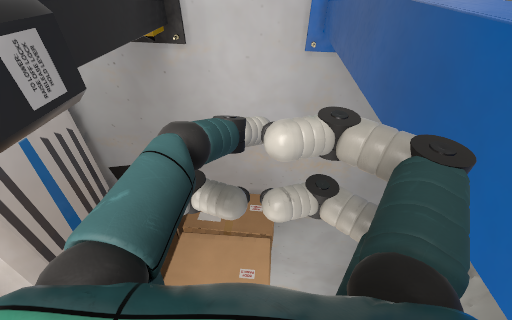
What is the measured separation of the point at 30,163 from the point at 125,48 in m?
0.858

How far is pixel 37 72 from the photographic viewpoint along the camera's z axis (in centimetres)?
40.1

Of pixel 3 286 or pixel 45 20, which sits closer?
pixel 45 20

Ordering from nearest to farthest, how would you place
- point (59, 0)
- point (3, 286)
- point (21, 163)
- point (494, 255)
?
point (494, 255)
point (59, 0)
point (21, 163)
point (3, 286)

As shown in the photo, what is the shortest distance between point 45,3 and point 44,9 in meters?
0.303

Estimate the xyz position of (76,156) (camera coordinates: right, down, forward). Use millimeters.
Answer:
(-1271, -25, 1680)

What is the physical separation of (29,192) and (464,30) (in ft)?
6.322

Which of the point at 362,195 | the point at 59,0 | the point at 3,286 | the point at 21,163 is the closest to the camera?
the point at 59,0

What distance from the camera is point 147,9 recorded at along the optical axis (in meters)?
1.087

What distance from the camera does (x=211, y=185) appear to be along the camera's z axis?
11.2 cm

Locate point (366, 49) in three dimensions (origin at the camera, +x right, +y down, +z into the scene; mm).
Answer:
(294, -294, 630)

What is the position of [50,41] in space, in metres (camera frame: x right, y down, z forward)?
(-0.364, -0.210, 0.421)

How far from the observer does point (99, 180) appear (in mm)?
1926

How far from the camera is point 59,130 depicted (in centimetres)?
153.1

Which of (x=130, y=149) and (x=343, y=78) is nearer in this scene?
(x=343, y=78)

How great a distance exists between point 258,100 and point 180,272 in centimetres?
125.4

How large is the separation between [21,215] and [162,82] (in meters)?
1.097

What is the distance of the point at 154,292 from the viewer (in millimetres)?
38

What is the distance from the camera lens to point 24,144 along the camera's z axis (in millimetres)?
1319

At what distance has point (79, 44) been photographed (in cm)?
72.6

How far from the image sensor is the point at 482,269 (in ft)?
0.840

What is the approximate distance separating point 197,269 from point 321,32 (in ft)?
5.363

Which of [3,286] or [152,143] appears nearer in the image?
[152,143]
